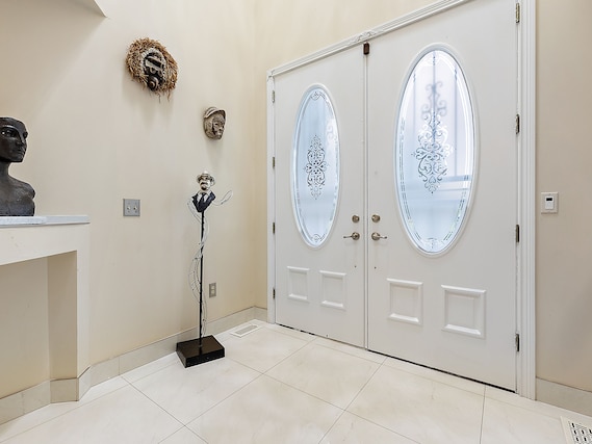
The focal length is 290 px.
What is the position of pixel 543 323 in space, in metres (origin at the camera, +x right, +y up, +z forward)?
(1.39, -0.57, 1.72)

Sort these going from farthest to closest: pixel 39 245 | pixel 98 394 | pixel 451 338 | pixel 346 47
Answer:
pixel 346 47 > pixel 451 338 > pixel 98 394 > pixel 39 245

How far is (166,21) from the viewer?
83.8 inches

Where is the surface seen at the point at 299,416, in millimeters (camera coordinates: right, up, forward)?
(13, -1014, 1528)

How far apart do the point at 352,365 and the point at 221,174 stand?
1857 millimetres

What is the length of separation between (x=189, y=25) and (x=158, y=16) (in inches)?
10.7

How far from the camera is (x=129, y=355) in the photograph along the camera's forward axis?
1934 mm

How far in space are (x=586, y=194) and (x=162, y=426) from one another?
247 centimetres

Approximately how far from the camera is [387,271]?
2.20 m

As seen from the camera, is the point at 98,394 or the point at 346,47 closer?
the point at 98,394

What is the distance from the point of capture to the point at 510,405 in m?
1.68

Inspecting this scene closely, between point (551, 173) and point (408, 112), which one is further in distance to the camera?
point (408, 112)

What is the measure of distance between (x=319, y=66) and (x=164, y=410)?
268 cm

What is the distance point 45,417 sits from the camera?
57.7 inches

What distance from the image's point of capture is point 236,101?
273cm

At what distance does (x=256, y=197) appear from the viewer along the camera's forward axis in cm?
294

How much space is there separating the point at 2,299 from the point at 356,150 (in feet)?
7.74

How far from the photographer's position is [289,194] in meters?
2.68

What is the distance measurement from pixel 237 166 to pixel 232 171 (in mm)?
81

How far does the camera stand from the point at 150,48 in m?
1.96

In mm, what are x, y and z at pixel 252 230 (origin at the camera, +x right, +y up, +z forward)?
(-447, -84, 2934)

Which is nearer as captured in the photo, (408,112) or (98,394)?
(98,394)

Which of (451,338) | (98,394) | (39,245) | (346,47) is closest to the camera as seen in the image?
(39,245)
